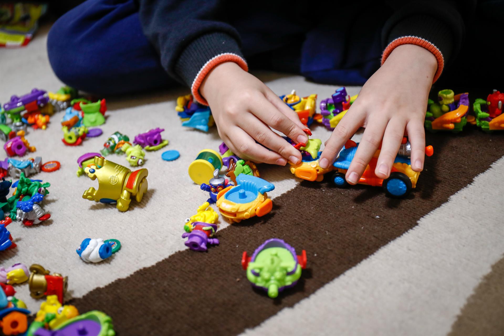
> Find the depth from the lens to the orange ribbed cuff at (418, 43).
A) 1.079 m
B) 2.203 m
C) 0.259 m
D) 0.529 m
D)
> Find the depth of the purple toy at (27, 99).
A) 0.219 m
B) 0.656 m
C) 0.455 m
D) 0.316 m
B)
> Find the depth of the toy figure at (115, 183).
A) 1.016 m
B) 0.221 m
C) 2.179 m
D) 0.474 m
D)
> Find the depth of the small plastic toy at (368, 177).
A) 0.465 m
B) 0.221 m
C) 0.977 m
A)
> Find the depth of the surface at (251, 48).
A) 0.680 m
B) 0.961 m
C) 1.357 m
A)
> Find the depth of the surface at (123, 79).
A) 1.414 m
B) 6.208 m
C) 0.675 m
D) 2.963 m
C)
